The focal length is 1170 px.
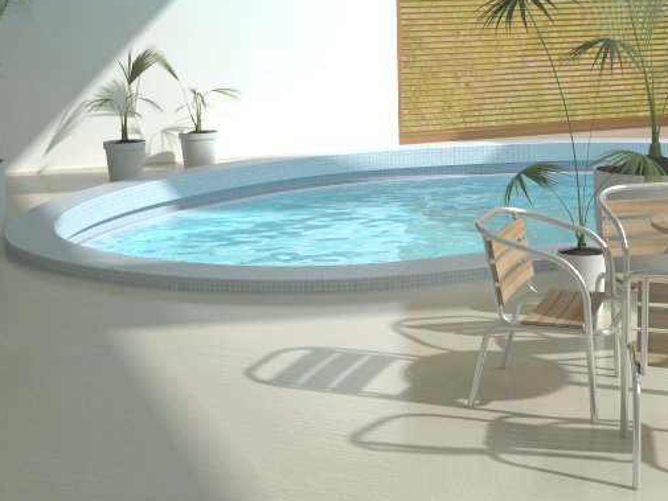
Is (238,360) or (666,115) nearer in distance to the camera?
(238,360)

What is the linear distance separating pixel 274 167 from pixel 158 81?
5.32 ft

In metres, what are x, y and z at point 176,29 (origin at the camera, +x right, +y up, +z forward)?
(-1.66, 2.33, 12.21)

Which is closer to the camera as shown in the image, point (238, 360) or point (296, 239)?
point (238, 360)

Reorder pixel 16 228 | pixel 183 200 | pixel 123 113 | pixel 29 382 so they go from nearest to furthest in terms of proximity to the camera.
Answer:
pixel 29 382 → pixel 16 228 → pixel 183 200 → pixel 123 113

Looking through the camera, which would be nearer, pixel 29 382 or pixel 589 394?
pixel 589 394

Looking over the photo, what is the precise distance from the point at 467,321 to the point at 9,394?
227 centimetres

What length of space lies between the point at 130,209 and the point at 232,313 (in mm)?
4312

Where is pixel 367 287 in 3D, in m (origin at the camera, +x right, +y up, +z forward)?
(0.19, -0.21, 6.63)

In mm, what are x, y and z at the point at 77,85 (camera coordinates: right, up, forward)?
(-2644, 1703, 11960)

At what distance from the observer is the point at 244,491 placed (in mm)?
3941

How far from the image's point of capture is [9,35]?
11632mm

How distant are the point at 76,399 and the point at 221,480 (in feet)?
3.66

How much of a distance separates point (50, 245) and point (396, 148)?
5.54m

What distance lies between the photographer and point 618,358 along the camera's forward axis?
4999mm

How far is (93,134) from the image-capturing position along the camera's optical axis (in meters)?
12.1

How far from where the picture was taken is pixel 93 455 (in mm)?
4284

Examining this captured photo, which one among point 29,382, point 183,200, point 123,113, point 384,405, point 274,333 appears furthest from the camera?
point 123,113

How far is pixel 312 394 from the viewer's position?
4893mm

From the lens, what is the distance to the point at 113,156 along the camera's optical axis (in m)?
11.2

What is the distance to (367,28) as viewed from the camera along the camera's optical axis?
510 inches

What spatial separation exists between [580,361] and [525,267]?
1.90 ft

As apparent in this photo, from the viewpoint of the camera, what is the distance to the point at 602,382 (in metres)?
4.95
